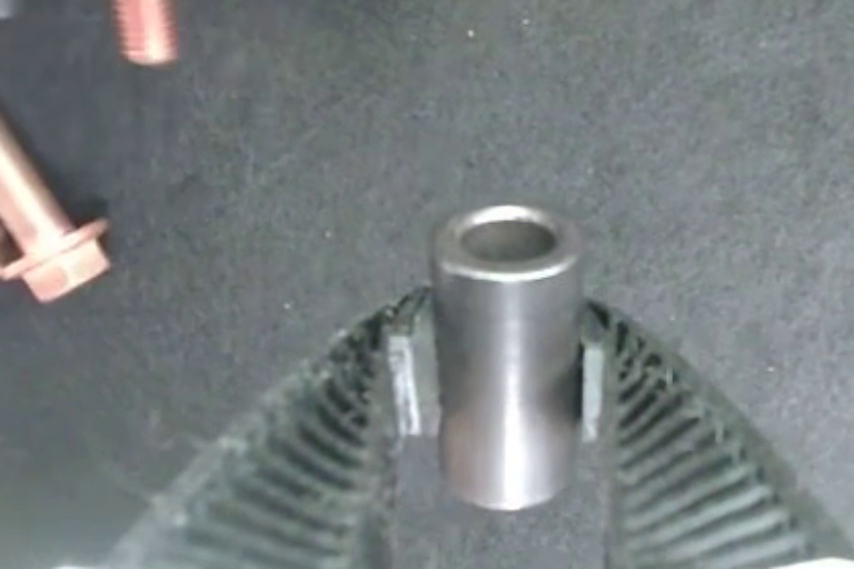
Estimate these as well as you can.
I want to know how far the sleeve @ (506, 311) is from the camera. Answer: approx. 11.2 centimetres
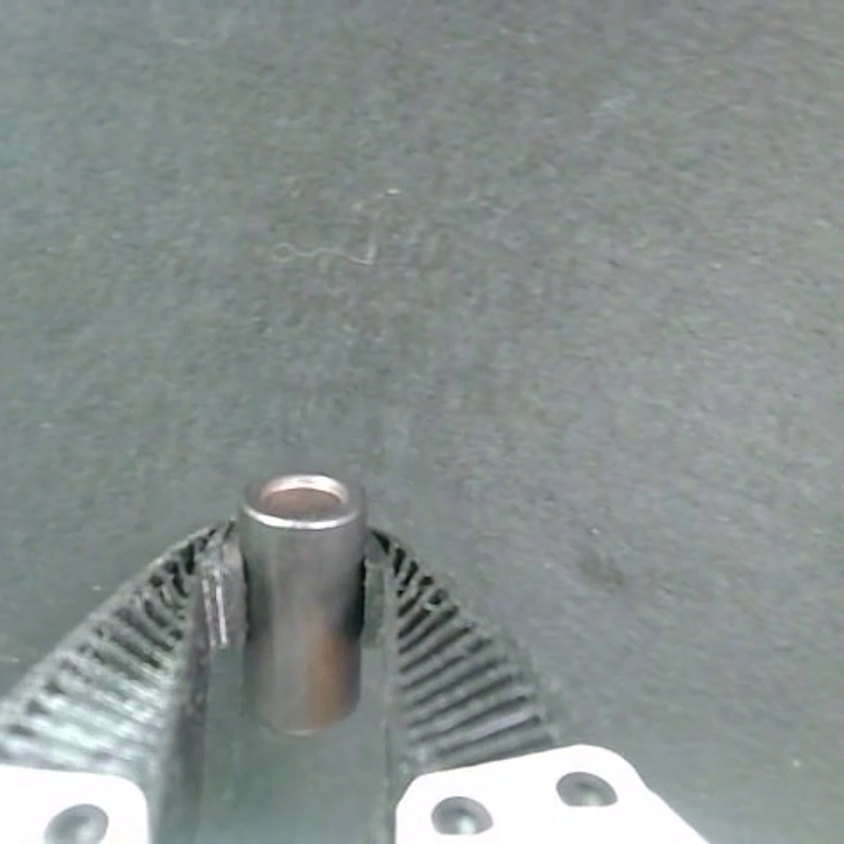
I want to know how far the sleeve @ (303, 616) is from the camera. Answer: approx. 12.0 centimetres
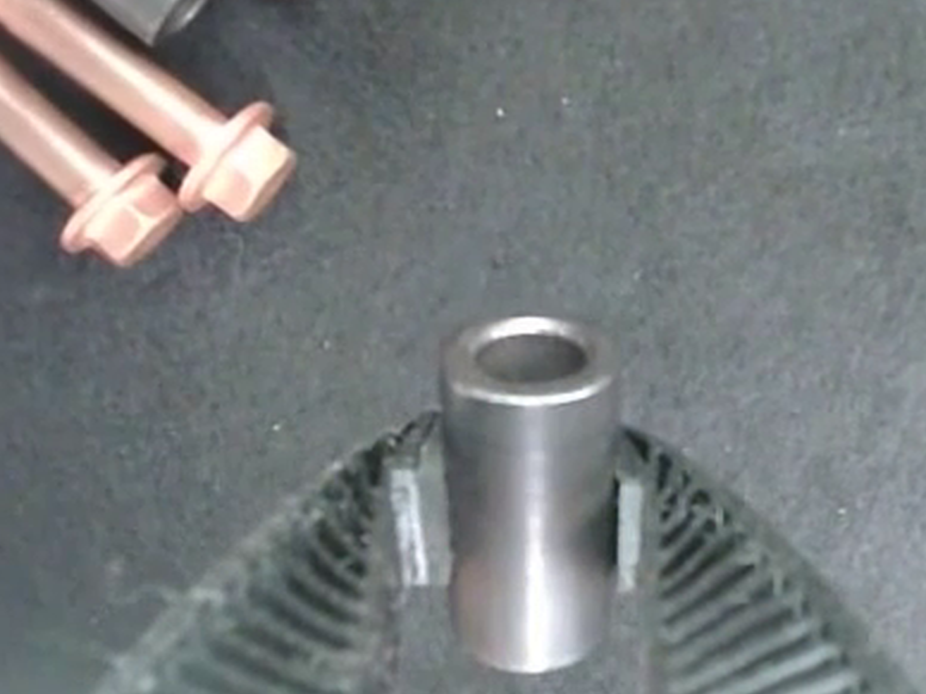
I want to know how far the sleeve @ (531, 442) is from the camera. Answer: approx. 11.2 centimetres
